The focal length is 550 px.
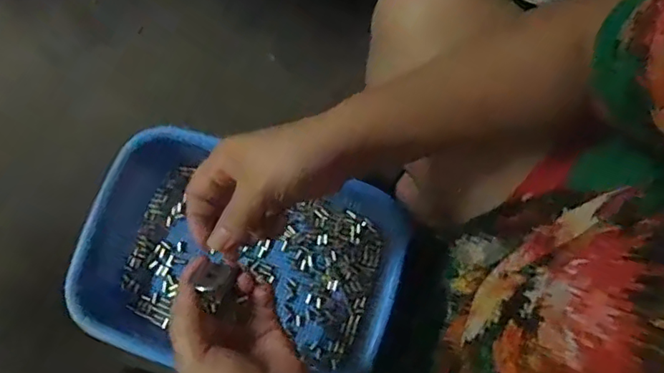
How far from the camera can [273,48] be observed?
0.956 m

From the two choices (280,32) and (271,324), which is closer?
(271,324)

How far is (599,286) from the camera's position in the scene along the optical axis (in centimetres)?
30.0

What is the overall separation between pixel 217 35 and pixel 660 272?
83.5 centimetres

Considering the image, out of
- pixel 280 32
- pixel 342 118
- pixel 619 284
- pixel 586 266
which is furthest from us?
pixel 280 32

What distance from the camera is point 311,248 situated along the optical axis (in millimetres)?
565

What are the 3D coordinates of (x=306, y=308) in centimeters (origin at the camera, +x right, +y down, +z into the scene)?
(-2.5, 12.4, 55.2)

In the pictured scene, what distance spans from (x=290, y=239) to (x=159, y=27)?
0.560 m

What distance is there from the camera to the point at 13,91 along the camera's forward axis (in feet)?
3.035

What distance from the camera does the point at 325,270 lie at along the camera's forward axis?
22.05 inches

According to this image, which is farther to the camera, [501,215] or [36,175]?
[36,175]

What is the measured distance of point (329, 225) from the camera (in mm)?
569

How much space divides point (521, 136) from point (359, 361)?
0.268m

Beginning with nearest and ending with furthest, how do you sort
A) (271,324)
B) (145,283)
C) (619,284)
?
1. (619,284)
2. (271,324)
3. (145,283)

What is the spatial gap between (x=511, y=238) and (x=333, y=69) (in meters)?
0.567

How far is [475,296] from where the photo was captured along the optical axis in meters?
0.494

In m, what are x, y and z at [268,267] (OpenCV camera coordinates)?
(-0.065, 0.083, 0.563)

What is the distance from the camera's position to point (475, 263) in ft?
1.639

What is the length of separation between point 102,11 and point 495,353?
83.4 cm

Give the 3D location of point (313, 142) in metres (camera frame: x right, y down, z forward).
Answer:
(-0.012, -0.029, 0.370)

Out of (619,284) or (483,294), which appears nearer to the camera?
(619,284)

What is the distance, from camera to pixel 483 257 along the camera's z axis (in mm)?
494

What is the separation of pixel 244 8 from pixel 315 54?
0.451 feet
